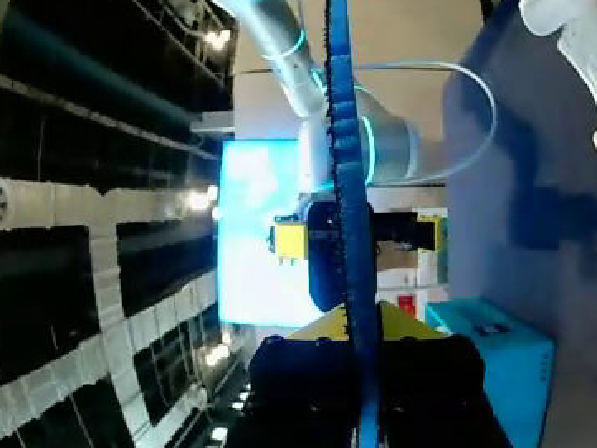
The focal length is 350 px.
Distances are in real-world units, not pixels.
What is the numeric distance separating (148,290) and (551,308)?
6282 mm

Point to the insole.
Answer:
(343, 179)

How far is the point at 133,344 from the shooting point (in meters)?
5.296

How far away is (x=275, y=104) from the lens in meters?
2.231

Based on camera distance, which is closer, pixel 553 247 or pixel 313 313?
pixel 553 247

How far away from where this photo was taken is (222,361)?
26.023ft

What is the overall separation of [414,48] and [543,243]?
204.7 centimetres

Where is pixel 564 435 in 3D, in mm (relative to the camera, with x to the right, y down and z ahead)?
(359, 343, 336)

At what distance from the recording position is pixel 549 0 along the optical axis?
179mm

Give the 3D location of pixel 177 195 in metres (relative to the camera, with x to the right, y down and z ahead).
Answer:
(-2.323, -0.463, 6.417)

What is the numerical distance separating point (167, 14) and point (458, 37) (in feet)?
16.591

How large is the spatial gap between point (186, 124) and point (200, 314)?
12.991 ft

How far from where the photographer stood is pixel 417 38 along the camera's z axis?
203.6 centimetres

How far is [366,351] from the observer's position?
8.4cm

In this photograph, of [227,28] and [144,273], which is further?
[227,28]

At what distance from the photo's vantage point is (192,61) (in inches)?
238.01

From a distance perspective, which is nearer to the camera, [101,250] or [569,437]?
[569,437]

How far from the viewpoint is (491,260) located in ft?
2.227
